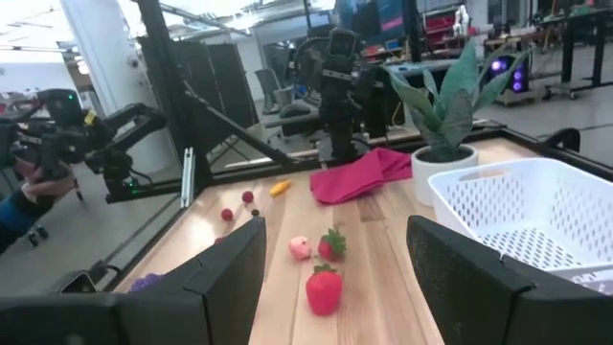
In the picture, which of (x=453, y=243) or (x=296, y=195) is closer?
(x=453, y=243)

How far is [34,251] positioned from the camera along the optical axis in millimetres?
2734

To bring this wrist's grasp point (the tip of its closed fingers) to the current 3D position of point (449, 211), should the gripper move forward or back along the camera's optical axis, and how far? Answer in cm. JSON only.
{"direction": "forward", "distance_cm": 19.1}

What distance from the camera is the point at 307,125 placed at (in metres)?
1.123

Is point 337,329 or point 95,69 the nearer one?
point 337,329

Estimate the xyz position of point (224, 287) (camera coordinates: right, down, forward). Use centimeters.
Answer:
(-1.8, 2.5, 6.8)

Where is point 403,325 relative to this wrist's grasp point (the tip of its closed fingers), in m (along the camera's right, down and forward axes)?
(0.081, 0.125, 0.185)

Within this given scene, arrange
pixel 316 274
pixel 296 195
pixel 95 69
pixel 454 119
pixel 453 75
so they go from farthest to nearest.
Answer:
pixel 95 69, pixel 296 195, pixel 453 75, pixel 454 119, pixel 316 274

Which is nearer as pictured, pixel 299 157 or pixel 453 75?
pixel 453 75

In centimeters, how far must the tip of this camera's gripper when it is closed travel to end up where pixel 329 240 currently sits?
30.2

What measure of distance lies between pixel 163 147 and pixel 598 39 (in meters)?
5.787

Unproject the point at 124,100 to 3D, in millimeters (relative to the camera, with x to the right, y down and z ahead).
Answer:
(-2316, -934, 3891)

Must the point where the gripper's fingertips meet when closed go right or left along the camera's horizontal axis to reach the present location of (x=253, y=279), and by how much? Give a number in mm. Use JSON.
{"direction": "left", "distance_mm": 26}

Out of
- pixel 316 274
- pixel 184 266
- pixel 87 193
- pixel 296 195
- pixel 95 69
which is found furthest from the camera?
pixel 87 193

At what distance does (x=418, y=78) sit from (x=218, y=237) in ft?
2.957

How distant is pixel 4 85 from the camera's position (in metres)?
3.603

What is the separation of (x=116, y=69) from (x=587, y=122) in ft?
17.253

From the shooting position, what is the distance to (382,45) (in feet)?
3.614

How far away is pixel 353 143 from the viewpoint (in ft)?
2.472

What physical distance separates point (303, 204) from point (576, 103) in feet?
15.030

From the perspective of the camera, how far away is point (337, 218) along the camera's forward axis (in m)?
0.510

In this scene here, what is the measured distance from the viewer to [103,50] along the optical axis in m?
3.692

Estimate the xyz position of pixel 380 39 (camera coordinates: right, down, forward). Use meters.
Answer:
(0.262, -0.481, 1.108)

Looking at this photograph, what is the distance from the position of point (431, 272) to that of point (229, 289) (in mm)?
57

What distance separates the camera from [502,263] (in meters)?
0.069

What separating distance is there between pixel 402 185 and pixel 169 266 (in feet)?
1.381

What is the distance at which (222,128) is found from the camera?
30.57 inches
